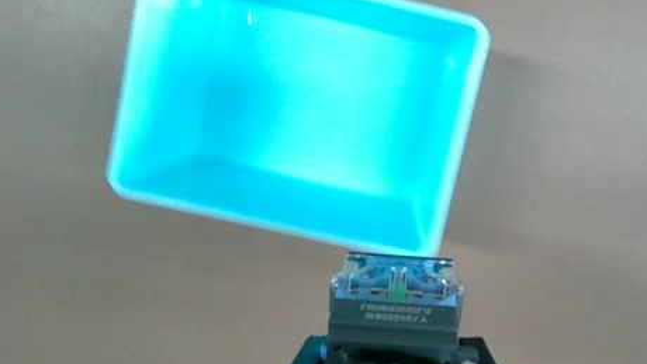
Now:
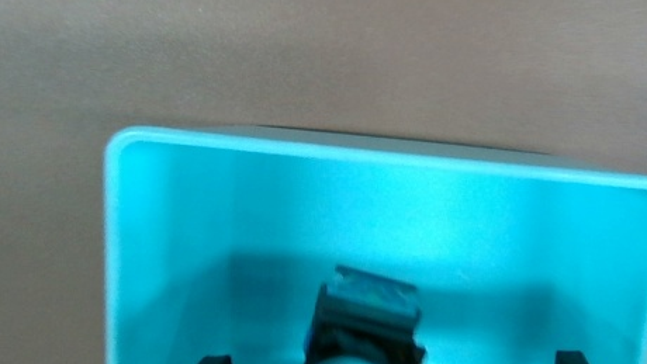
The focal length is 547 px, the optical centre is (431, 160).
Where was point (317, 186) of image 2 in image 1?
[273, 37]
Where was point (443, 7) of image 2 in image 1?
out of view
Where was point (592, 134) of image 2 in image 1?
hidden
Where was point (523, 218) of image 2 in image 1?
[416, 81]
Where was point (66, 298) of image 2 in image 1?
[79, 95]
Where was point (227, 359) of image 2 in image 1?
on the gripper
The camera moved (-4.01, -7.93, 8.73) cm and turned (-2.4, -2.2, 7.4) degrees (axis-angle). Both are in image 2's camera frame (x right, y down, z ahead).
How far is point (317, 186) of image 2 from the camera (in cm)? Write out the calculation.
Same point in image 1: (273, 37)
Lens distortion: small
With the camera's turn undone = (273, 37) rotated by (2.4, 2.2, -7.4) degrees = (278, 34)
Parallax in y = 34 − 186 = -152 px
Pixels from centre = 34 − 160 = -126 px
Depth = (focal length × move down − pixels from centre × move ahead) ÷ parallax = (547 × (-7.93) − (-126) × 8.73) ÷ (-152) = (-4337.71 − (-1099.98)) ÷ (-152) = -3237.73 ÷ (-152) = 21.3 cm
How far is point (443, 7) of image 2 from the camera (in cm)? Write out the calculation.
Same point in image 1: out of view, so can't triangulate
Estimated depth ≈ 19.8 cm
